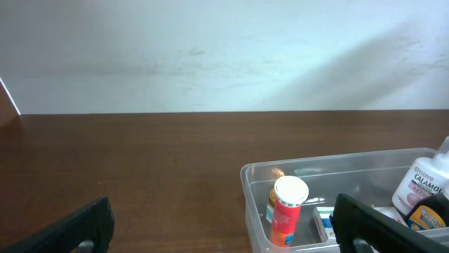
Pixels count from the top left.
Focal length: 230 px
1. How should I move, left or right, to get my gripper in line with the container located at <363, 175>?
I'm going with right.
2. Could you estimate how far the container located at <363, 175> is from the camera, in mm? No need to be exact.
Roughly 365 millimetres from the viewpoint.
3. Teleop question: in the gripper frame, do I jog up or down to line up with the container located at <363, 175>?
It's down in the gripper's frame.
